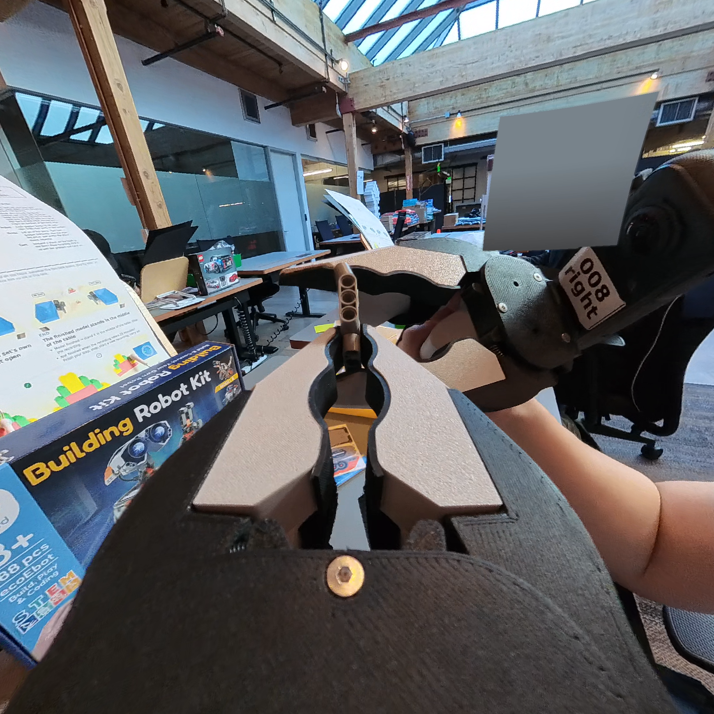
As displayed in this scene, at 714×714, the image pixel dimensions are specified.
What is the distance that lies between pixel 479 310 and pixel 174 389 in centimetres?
36.5

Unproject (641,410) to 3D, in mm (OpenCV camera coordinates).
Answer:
(946, 179, 1051)

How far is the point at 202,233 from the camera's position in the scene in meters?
4.793

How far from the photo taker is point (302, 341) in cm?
103.4

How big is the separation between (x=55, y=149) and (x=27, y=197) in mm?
4197

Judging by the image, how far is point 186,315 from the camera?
6.382ft

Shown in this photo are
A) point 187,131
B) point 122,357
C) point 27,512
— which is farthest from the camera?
point 187,131

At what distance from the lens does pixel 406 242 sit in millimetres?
174

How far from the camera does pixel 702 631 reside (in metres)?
0.363

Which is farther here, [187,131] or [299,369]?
[187,131]

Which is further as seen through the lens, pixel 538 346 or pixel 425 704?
pixel 538 346

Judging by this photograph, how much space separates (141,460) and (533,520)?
1.370ft

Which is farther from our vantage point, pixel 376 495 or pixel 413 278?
pixel 413 278

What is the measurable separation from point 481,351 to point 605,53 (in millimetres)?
6876

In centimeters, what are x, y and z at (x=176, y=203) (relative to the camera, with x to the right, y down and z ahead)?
(-251.6, -213.7, 436.0)

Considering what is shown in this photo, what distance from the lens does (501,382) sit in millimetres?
156

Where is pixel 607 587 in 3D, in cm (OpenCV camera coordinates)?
(4.2, 3.8, 5.2)

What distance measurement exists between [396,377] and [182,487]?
6.4 centimetres

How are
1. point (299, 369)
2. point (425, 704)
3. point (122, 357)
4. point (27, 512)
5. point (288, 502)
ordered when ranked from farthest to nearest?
point (122, 357) > point (27, 512) > point (299, 369) > point (288, 502) > point (425, 704)

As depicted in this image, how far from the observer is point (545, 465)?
275 mm

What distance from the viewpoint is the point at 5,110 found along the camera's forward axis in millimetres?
3039

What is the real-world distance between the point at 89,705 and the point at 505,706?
0.051 metres

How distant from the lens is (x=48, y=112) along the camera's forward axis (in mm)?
3107
